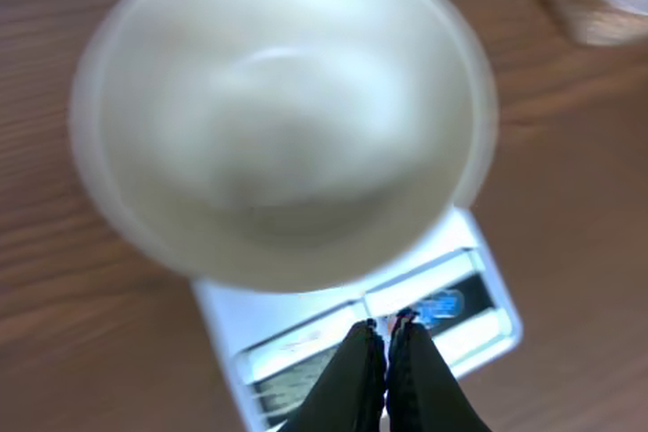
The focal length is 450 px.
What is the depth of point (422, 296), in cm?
25.5
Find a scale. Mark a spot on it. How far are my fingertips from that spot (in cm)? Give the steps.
Where the fingertips would meet: at (385, 350), depth ≈ 9.5 cm
Scale: at (278, 334), depth ≈ 23.7 cm
Ahead = object depth − fingertip depth = 23.7 − 9.5 = 14.2 cm
Right of the fingertips ≈ -5.8 cm
Down from the fingertips ≈ 4.2 cm
Straight-line distance = √(ahead² + right² + down²) = √(14.2² + (-5.8)² + 4.2²) = 15.9 cm
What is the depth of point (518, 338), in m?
0.27
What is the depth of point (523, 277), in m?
0.29
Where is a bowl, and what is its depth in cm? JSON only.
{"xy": [283, 104], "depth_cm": 25.6}
